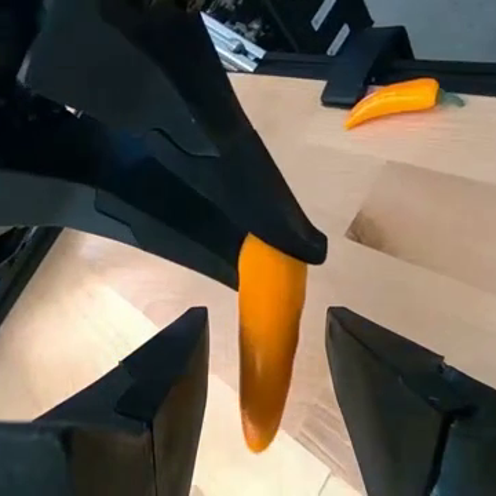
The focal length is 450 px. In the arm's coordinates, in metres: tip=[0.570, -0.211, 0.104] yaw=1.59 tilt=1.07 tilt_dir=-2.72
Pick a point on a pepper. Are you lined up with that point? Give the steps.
Pepper: at (267, 338)
Going straight down, the gripper lands at: (274, 330)
Offset right in the picture ≈ 0.003 m
Offset up in the picture ≈ -0.005 m
Picture right, in the arm's axes = (cos(yaw), sin(yaw)) = (cos(1.59), sin(1.59)) = (-0.019, 1.000)
Picture up, in the arm's axes = (-sin(yaw), cos(yaw)) = (-1.000, -0.019)
Move = offset right × picture right + offset up × picture up = 0.003 × (-0.019, 1.000) + (-0.005) × (-1.000, -0.019) = (0.005, 0.003) m
Target = tip + move = (0.570, -0.211) + (0.005, 0.003) = (0.575, -0.208) m
Distance to move = √(0.005² + 0.003²) = 0.006 m
Lined up (within 0.02 m)? 0.006 < 0.02, so yes
